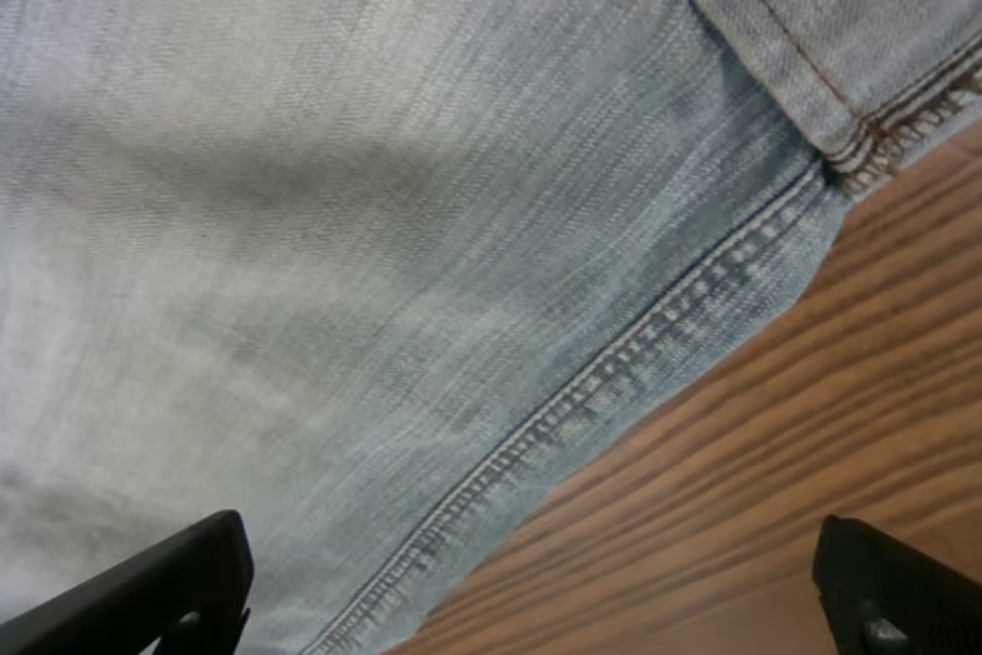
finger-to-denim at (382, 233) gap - 69 mm
